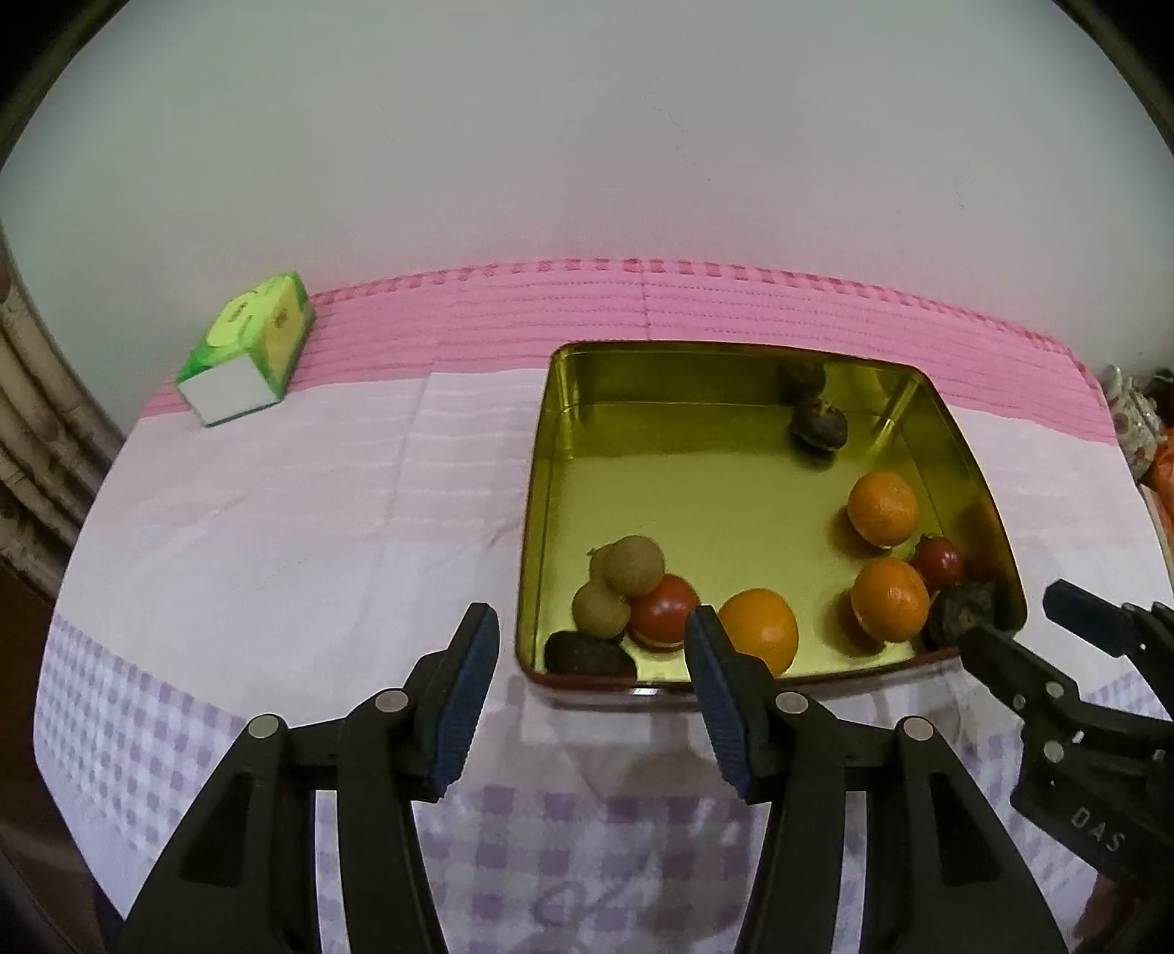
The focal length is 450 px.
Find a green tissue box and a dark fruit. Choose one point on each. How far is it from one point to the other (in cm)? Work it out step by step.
Green tissue box: at (238, 372), depth ≈ 27.3 cm
Dark fruit: at (577, 654), depth ≈ 16.3 cm
Gap across the image ≈ 32.0 cm
Depth gap = 27.3 - 16.3 = 11.0 cm
Total distance = √(gap across the image² + depth gap²) = √(32.0² + 11.0²) = 33.8 cm
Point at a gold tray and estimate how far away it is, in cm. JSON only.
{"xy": [666, 442], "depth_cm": 25.9}
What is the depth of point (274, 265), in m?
0.369
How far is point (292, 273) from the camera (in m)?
0.330
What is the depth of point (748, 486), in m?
0.240
